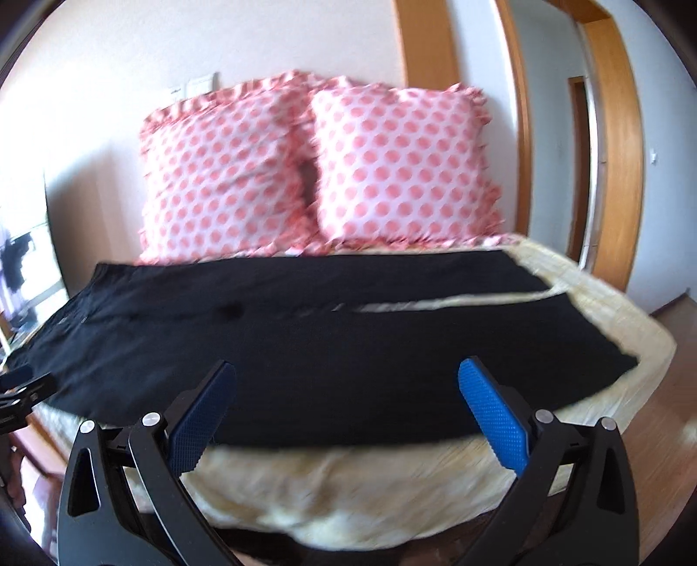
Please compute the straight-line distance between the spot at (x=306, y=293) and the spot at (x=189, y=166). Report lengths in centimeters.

roughly 46.1 cm

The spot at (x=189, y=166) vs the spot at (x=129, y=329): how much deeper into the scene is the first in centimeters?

roughly 22.6 cm

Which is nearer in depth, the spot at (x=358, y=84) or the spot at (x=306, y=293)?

the spot at (x=306, y=293)

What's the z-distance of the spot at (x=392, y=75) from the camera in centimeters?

roughly 53.6 cm

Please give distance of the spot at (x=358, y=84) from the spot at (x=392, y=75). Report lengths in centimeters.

roughly 10.0 cm

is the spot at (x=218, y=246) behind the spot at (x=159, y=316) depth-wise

yes

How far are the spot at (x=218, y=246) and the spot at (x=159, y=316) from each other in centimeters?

roughly 26.8 cm

